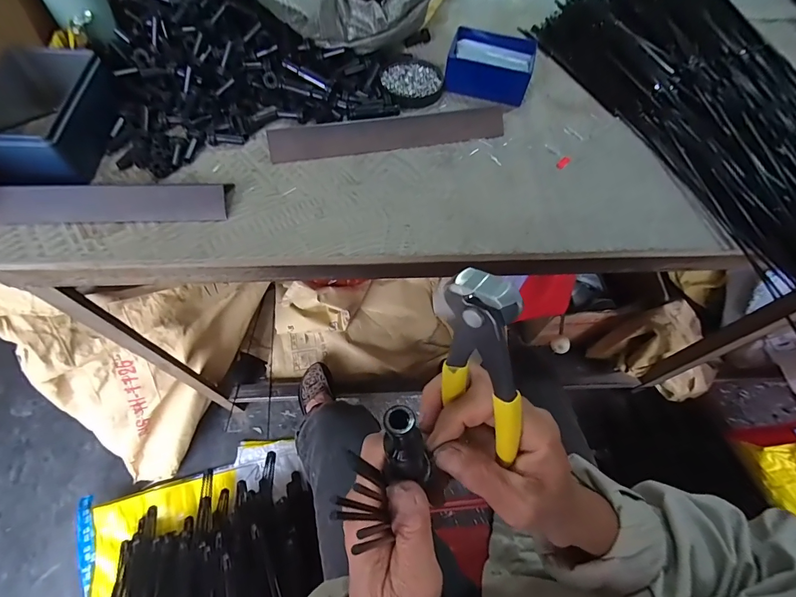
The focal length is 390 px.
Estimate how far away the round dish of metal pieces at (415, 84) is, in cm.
52.2
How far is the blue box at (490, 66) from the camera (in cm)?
51.9
